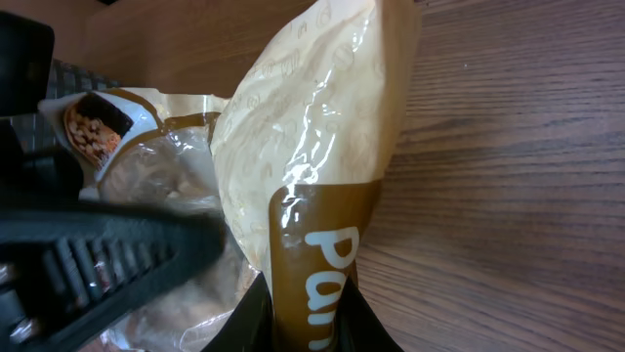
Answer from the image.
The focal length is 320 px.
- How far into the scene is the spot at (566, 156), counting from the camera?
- The depth is 22.1 cm.
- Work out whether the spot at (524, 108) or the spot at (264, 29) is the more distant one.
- The spot at (264, 29) is deeper.
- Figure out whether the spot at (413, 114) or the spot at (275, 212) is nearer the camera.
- The spot at (275, 212) is closer to the camera.
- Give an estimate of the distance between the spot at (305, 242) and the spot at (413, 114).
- It comes to 24.4 cm.
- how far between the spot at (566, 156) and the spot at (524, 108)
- Straight line: 4.5 cm.
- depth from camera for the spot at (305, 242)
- Around 7.2 cm.
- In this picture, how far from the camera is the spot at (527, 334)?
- I'd estimate 23.2 cm.
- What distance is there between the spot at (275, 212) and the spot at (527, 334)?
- My estimate is 25.5 cm.
